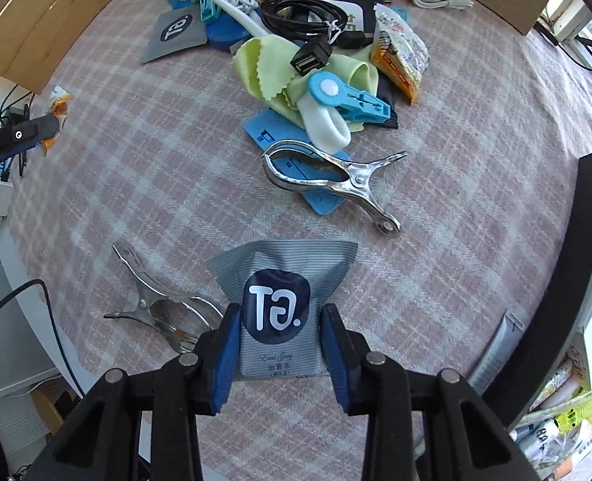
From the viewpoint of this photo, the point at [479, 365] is 5 inches away.
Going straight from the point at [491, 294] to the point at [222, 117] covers 8 inches.
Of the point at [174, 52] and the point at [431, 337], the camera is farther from the point at [174, 52].
